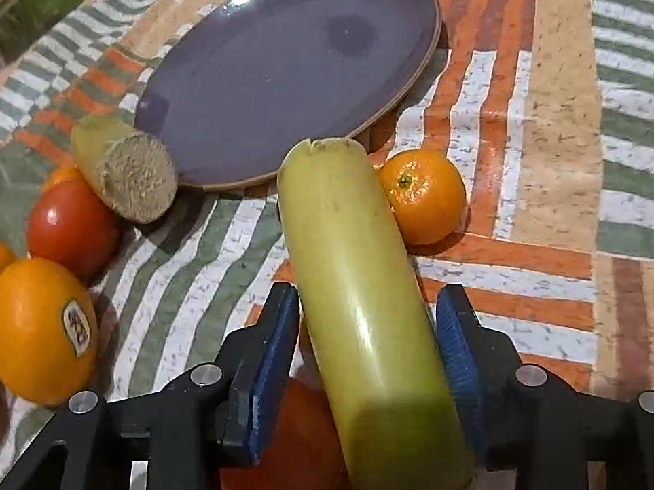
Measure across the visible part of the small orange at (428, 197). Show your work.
True size ≈ 3.2 cm
Edge pixels: (409, 150), (444, 237)
Size in pixels = √((444 − 409)² + (237 − 150)²) = 94 px
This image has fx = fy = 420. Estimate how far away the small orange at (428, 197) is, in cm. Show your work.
Depth = focal length × true size ÷ size in pixels = 420 × 3.2 ÷ 94 = 14.3 cm
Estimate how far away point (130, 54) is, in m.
0.307
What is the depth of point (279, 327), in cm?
9.5
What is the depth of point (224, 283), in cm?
15.2
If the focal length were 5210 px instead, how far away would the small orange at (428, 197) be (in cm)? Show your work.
Depth = focal length × true size ÷ size in pixels = 5210 × 3.2 ÷ 94 = 177.4 cm
